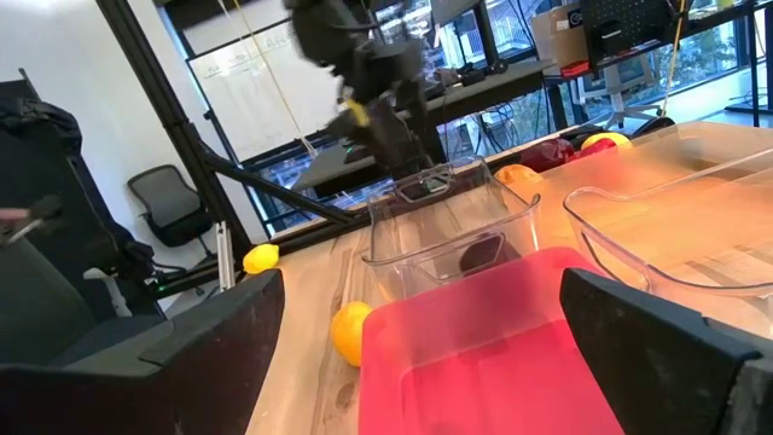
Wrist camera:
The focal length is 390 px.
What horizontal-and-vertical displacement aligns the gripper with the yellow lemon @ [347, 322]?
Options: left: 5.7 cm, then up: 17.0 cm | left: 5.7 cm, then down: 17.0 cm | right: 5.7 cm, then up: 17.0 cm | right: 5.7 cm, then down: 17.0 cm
left: 5.7 cm, then down: 17.0 cm

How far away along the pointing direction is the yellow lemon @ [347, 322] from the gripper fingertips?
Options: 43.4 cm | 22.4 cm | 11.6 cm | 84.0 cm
22.4 cm

